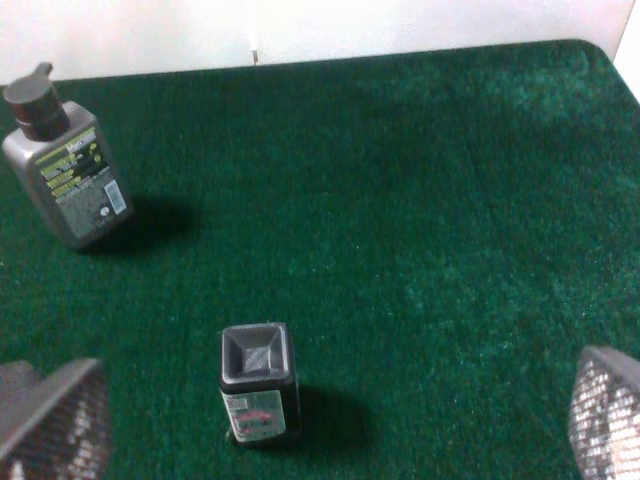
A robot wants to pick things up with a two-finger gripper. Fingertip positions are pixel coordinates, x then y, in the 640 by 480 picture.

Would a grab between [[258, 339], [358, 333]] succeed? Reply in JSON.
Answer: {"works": false, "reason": "finger_hits_object"}

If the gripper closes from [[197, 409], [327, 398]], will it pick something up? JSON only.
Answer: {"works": true}

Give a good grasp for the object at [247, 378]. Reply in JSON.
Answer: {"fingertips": [[208, 383], [314, 377]]}

